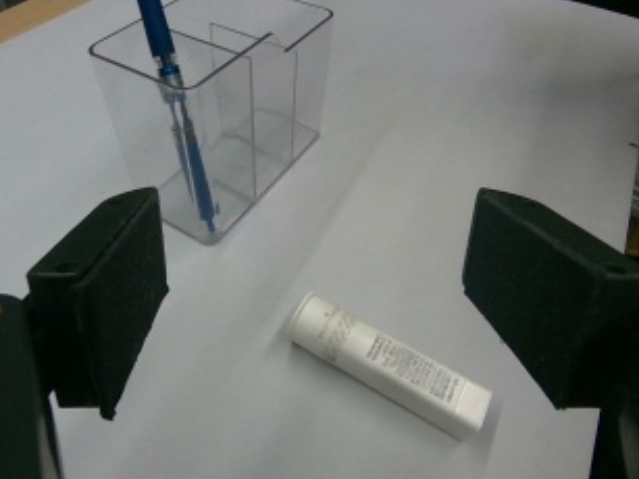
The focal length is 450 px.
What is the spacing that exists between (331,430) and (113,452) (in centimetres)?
9.3

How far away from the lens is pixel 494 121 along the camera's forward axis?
0.350 metres

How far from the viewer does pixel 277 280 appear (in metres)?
0.245

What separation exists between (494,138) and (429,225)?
0.106m

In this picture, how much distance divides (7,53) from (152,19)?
0.257 metres

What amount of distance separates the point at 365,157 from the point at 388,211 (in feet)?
0.167

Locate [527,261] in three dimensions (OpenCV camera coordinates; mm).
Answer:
(40, 4, 91)

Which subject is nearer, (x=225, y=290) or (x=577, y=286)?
(x=577, y=286)

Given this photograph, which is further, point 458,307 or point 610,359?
point 458,307

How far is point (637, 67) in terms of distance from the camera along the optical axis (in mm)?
417

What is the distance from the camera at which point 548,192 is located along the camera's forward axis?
305 millimetres

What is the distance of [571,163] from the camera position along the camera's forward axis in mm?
326

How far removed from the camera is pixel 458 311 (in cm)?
24.1

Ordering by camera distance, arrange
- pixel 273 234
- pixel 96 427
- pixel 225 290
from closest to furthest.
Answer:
pixel 96 427, pixel 225 290, pixel 273 234

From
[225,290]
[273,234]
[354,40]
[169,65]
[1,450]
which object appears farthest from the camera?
[354,40]

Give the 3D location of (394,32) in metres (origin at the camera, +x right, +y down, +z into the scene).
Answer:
(0.069, -0.193, 0.424)

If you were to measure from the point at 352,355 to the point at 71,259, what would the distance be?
0.145 meters

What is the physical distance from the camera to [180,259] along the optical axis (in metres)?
0.249

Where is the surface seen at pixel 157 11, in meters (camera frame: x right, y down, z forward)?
(-0.077, -0.108, 0.205)

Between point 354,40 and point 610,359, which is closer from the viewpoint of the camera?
point 610,359

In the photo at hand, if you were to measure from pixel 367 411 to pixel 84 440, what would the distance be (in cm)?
12.3

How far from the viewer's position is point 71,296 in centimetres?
6.9

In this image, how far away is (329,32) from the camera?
0.260 m
